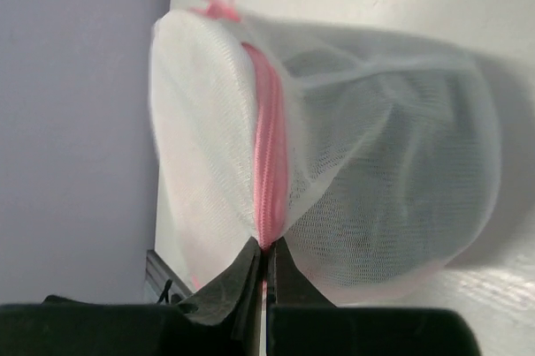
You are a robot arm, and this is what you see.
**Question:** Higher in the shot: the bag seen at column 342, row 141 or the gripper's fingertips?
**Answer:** The bag seen at column 342, row 141

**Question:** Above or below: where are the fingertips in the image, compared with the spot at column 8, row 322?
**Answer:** Above

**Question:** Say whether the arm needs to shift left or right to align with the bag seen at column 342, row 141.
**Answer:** Right

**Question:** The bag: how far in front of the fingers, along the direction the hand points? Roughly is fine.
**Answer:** Around 5 cm

